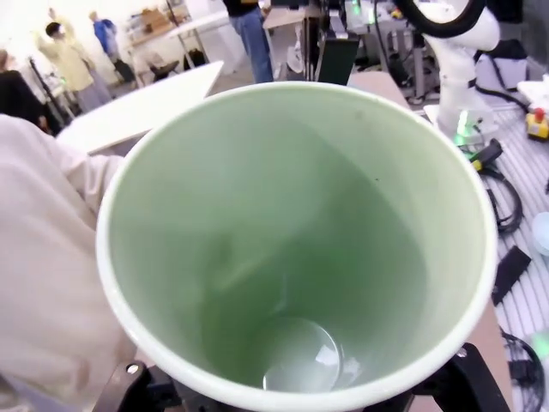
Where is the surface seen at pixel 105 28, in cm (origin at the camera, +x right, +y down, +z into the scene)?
(-232.3, -249.1, 329.4)

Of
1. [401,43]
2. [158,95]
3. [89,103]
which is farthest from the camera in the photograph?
[89,103]

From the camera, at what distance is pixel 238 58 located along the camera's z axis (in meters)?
3.457

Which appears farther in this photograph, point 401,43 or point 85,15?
point 85,15

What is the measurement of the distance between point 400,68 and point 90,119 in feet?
7.696

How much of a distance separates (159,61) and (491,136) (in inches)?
151.60

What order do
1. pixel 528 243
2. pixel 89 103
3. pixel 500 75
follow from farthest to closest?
pixel 89 103 → pixel 500 75 → pixel 528 243

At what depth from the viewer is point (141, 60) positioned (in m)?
3.531

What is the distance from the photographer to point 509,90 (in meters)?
1.791

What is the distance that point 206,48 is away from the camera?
3363 mm

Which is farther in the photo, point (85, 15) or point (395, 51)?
point (85, 15)

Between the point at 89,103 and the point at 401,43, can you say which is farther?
the point at 89,103

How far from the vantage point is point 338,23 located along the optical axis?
0.685 feet

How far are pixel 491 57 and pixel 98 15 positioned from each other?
461.9 cm

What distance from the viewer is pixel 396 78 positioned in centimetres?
224.0

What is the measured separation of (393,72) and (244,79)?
1728 mm

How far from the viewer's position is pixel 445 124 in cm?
84.6

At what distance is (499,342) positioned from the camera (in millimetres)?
337

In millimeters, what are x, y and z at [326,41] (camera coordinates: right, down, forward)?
(37, -124, 203)

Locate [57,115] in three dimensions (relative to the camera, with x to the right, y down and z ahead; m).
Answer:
(-2.130, -0.939, 2.436)

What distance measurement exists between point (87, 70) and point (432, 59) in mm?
3482

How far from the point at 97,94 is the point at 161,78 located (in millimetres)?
874

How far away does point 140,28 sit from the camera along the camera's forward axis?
3458 mm
